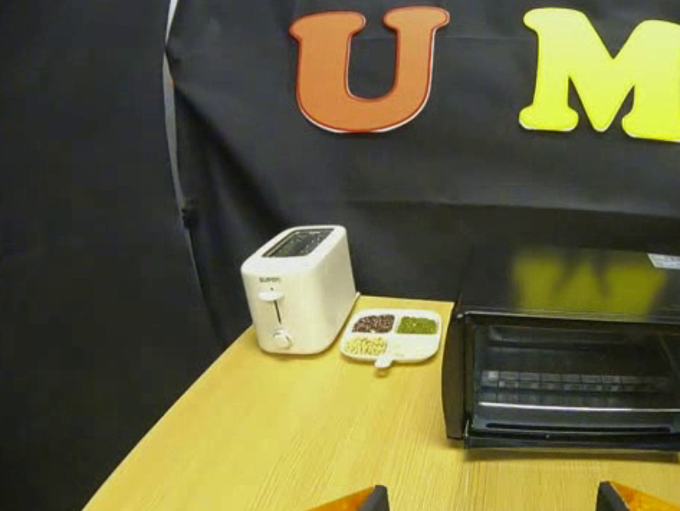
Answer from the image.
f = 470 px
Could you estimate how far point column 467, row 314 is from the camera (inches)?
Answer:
15.3in or so.
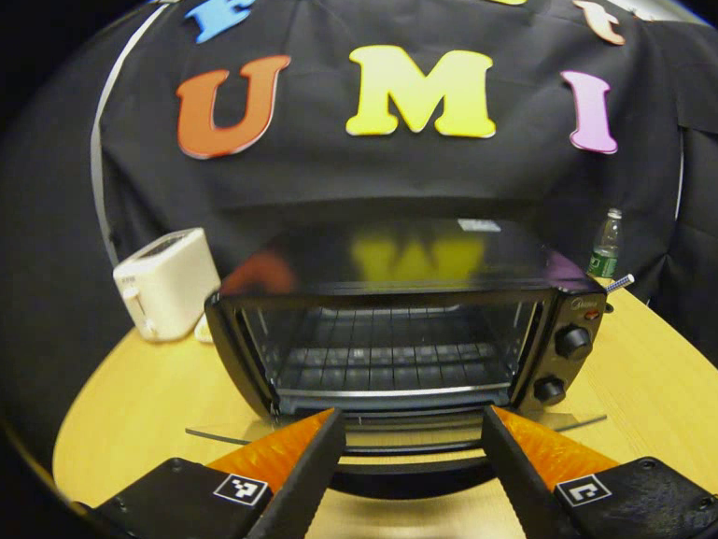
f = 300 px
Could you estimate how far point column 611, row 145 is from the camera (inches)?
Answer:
19.9in or so.
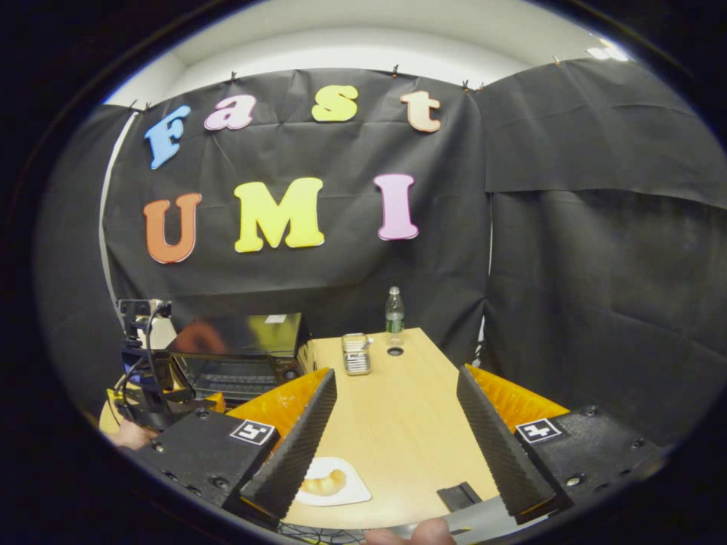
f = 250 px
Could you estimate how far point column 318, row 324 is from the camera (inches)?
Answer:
37.7in or so.
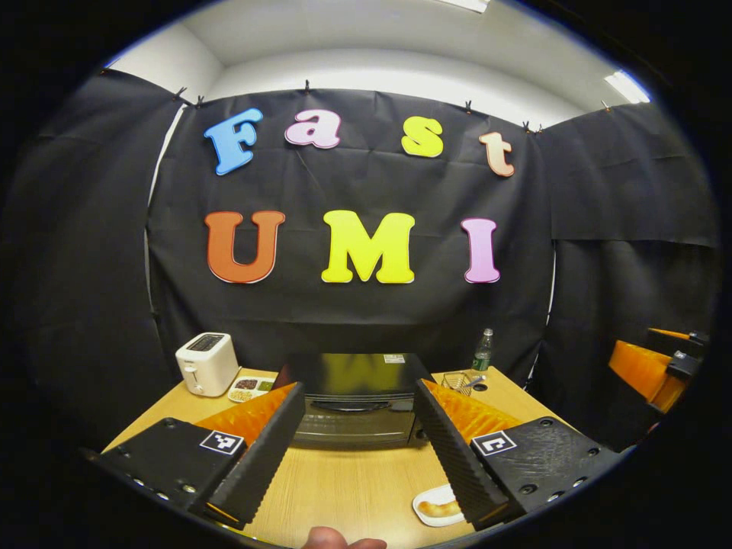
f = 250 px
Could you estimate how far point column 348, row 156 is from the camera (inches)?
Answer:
32.3in or so.
